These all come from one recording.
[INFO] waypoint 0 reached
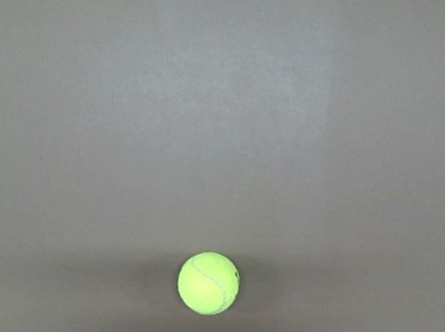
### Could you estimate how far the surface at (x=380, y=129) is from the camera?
54.7 cm

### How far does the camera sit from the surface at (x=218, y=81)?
54.3 cm

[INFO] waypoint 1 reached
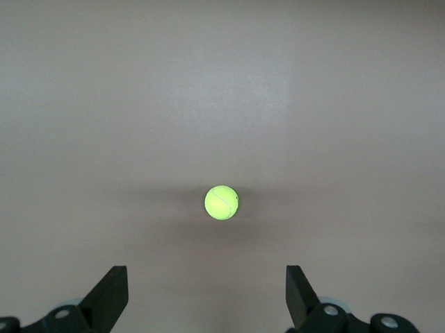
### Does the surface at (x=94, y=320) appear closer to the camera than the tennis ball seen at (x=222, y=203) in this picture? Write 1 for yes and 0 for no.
1

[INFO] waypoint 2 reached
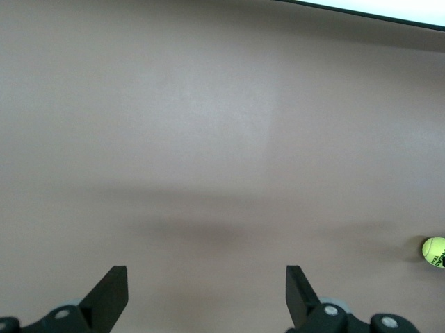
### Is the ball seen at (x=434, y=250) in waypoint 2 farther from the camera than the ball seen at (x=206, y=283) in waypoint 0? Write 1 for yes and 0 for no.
1

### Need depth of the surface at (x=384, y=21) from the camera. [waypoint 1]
49.8 cm

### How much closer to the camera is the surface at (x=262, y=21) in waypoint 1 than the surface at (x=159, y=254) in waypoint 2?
8.5 cm

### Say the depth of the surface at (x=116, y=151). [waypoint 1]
54.2 cm

